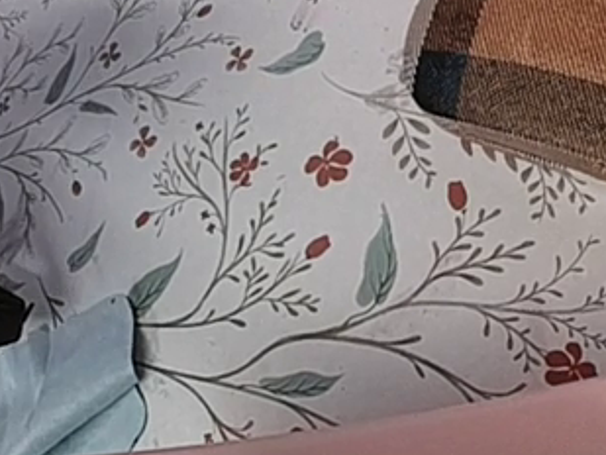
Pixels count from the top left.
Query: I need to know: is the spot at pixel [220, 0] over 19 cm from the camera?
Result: Yes
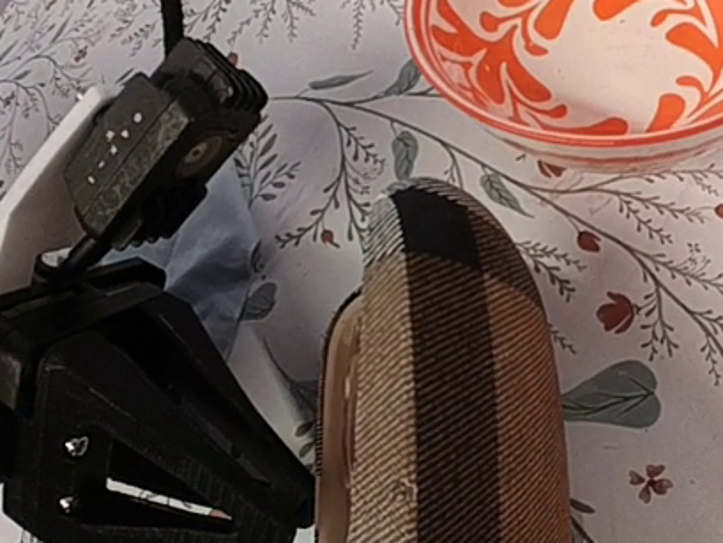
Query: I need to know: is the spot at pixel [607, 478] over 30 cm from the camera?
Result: No
